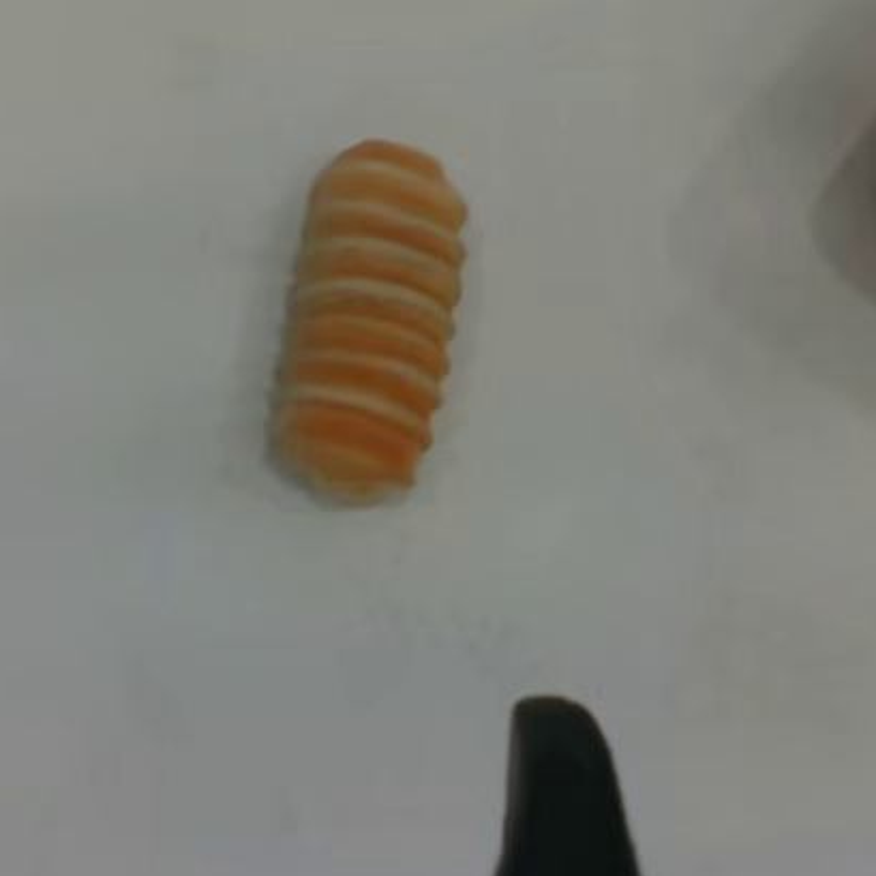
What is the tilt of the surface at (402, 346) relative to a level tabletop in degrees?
22

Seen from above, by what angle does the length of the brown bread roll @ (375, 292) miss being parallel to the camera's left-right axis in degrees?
83

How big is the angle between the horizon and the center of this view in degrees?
63

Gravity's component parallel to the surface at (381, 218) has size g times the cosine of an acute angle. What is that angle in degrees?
87

